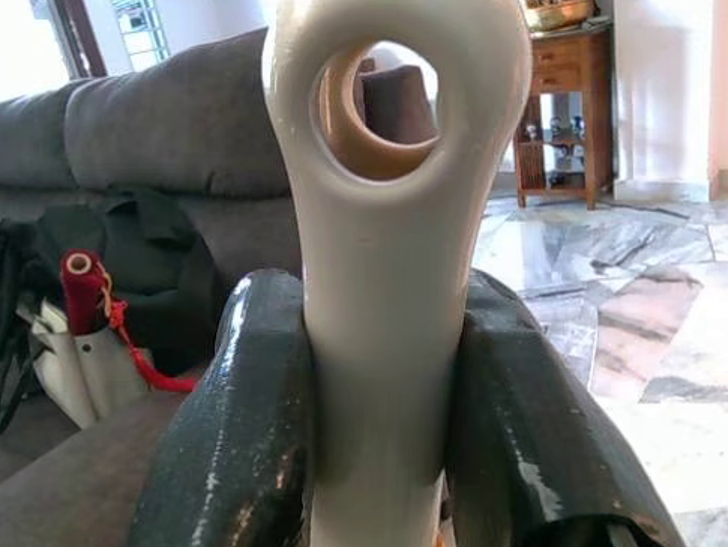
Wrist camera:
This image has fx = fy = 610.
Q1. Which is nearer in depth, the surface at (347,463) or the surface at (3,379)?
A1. The surface at (347,463).

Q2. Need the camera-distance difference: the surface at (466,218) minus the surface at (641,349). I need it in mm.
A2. About -1465mm.

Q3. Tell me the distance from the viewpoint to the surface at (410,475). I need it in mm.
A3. About 84mm.

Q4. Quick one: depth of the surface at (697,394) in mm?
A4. About 1346mm.

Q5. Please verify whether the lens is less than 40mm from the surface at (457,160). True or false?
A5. False.

